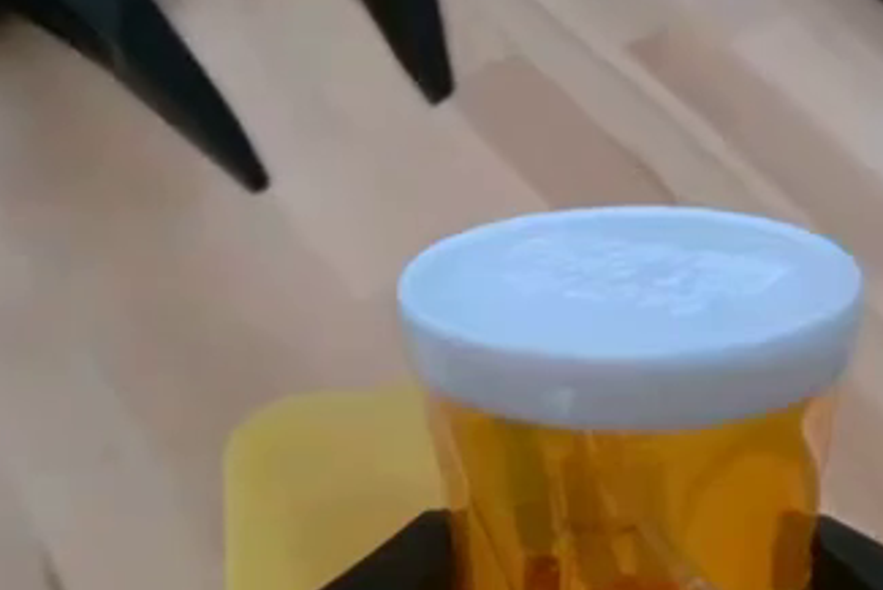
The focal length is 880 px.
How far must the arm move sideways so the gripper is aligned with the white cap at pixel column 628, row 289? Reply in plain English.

Roughly 0.2 cm left for the white cap at pixel column 628, row 289.

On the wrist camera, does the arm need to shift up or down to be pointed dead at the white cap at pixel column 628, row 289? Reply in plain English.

Up, in the camera frame.

